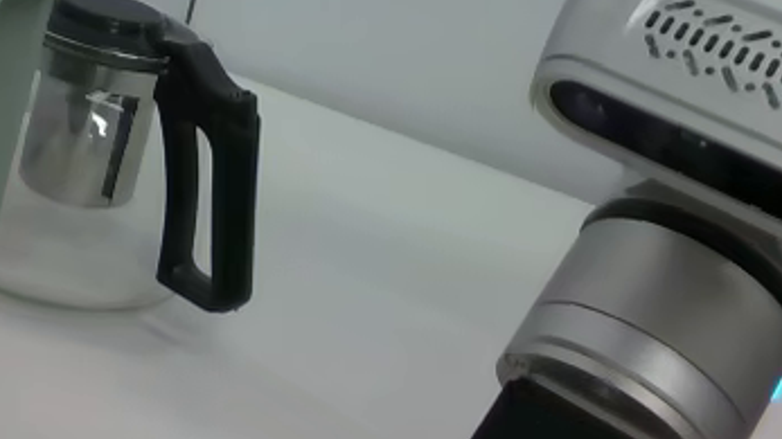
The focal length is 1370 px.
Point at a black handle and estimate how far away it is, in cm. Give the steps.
Location: (197, 97)
Edge pixels: (207, 43), (207, 309)
Apparent size = 309 - 43 = 266 px
Actual size ~ 10.8 cm
Depth = focal length * actual size / apparent size = 1370 * 10.8 / 266 = 55.6 cm
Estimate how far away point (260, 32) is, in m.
0.997
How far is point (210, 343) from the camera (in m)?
0.572
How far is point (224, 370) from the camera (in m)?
0.553
